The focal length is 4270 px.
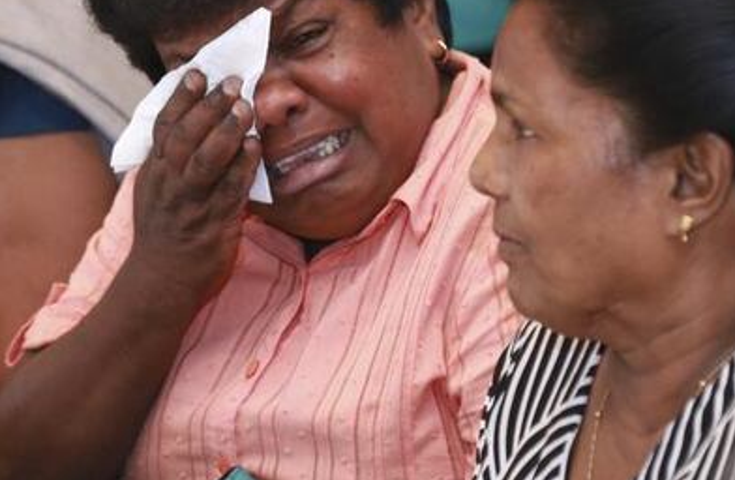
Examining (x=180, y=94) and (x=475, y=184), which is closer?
(x=475, y=184)

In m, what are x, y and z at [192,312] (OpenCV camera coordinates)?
(-0.16, 0.07, 3.95)

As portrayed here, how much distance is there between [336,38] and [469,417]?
390 millimetres

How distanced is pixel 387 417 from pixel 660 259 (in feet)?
2.70

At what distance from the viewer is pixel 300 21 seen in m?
3.83

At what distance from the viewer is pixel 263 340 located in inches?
156

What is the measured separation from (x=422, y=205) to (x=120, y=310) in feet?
1.06

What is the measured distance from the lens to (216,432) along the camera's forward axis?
12.9ft

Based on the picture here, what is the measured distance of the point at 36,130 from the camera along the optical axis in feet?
14.7

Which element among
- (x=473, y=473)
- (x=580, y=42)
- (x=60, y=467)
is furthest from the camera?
(x=60, y=467)

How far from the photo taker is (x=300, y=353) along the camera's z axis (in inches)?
154

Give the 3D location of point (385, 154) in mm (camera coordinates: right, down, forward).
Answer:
(16, -77, 3871)

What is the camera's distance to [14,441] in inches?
165

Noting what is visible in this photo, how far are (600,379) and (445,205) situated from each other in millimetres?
637

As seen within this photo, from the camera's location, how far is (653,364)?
9.99 ft

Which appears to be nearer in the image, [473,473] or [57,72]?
[473,473]

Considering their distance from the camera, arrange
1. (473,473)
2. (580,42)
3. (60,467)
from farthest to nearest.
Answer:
(60,467)
(473,473)
(580,42)

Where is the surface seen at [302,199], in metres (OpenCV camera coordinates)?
(-0.06, -0.04, 3.90)

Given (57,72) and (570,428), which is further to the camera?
(57,72)

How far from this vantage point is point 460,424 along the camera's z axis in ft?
12.2

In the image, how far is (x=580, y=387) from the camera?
10.6 ft

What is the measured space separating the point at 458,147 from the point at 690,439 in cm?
109

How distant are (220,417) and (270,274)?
0.62 feet
